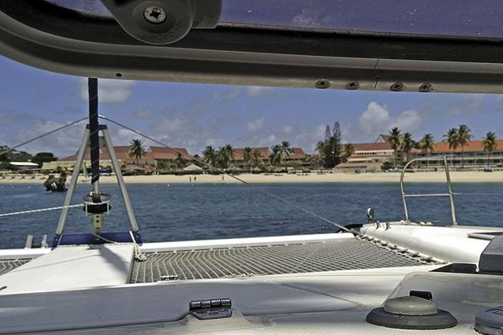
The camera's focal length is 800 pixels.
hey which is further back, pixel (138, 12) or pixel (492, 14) pixel (492, 14)
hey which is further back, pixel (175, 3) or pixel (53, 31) pixel (53, 31)
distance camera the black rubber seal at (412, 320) 1.40 metres
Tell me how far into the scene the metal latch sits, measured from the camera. 1.56 metres
